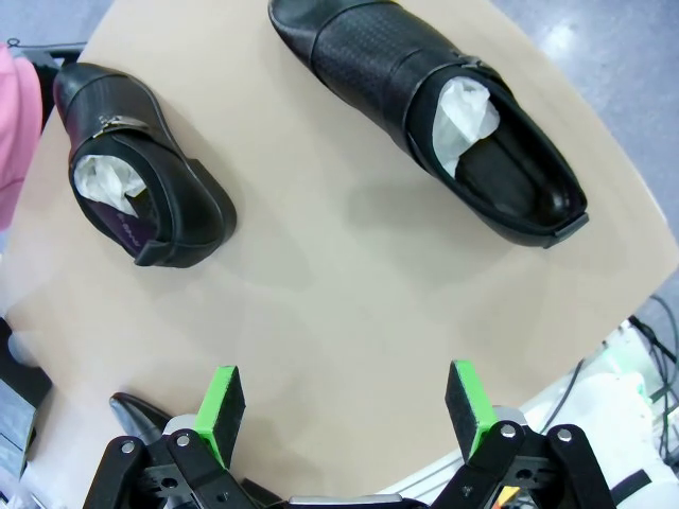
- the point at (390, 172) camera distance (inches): 11.7
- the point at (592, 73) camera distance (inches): 37.2
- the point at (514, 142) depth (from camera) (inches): 9.2
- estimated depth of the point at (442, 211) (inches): 11.7
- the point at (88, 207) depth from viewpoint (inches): 10.6
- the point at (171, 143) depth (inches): 11.4
